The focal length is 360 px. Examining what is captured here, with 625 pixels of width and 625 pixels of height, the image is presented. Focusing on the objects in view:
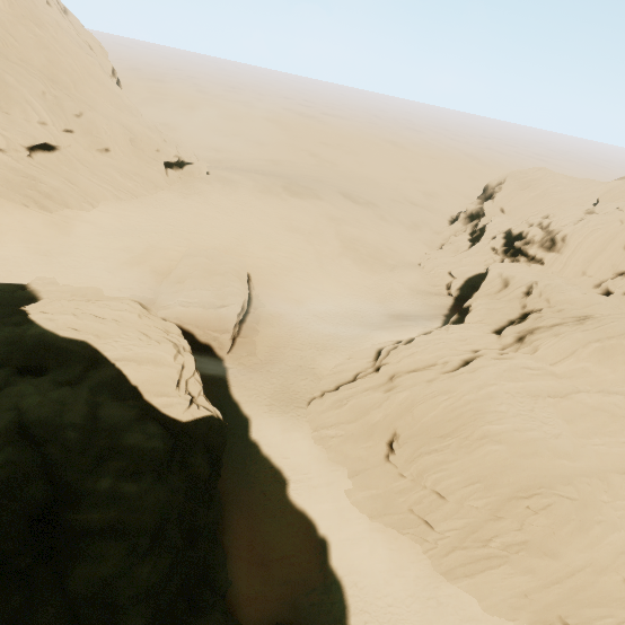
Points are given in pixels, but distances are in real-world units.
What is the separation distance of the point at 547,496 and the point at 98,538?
22.5 metres

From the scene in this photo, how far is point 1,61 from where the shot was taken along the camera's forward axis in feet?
122

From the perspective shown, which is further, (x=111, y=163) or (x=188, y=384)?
(x=111, y=163)

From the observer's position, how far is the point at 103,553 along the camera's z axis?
14283 millimetres

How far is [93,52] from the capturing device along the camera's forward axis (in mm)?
43789

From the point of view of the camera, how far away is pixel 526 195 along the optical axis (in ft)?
205

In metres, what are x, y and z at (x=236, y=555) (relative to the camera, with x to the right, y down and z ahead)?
(-4.47, 14.19, 20.69)

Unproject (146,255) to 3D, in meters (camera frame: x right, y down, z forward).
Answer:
(-17.79, -6.07, 38.53)

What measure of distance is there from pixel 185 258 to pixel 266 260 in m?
11.3

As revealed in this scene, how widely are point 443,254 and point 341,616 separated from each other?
170ft

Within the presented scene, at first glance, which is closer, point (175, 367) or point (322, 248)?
point (175, 367)

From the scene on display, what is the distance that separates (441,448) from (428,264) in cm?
3778

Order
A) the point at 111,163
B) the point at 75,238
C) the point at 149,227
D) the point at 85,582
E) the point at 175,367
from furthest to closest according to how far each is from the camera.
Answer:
the point at 111,163 > the point at 149,227 > the point at 75,238 > the point at 175,367 > the point at 85,582

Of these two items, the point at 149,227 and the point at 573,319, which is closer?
the point at 573,319

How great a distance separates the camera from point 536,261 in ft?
143

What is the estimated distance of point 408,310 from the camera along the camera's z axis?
4473 centimetres

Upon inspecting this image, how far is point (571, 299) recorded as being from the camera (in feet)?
106

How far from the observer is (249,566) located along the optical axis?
20.8 m

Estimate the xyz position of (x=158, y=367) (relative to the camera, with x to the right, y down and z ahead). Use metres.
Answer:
(-7.75, 2.75, 18.00)

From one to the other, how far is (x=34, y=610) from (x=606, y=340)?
33.1m

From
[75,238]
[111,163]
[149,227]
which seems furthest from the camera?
[111,163]

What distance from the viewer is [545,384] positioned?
23.7 m

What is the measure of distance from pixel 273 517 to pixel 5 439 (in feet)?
53.6
